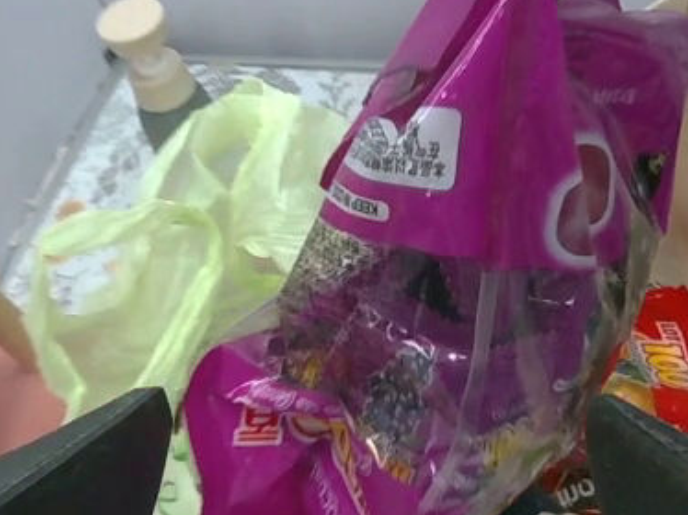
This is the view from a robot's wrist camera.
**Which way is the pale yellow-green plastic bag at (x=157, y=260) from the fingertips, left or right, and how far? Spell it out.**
left: thirteen centimetres

